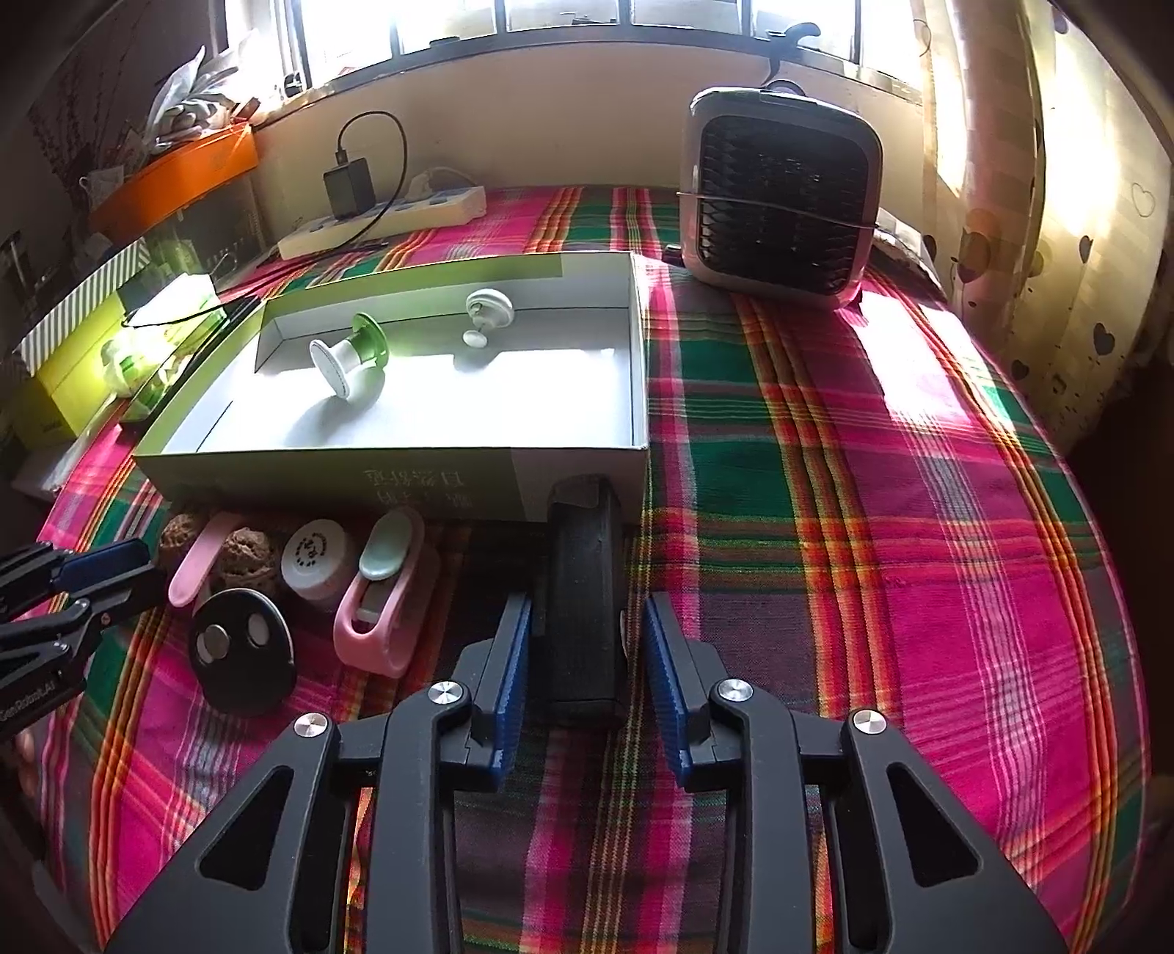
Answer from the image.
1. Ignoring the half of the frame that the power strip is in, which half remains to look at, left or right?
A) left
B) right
B) right
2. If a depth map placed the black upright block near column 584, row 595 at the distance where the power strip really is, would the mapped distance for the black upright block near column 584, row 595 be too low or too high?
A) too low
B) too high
B) too high
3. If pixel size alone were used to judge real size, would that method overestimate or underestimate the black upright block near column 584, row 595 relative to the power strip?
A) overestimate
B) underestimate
A) overestimate
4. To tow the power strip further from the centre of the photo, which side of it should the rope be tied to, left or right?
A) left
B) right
A) left
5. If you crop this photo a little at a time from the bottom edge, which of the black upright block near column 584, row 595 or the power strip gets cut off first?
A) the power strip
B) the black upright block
B) the black upright block
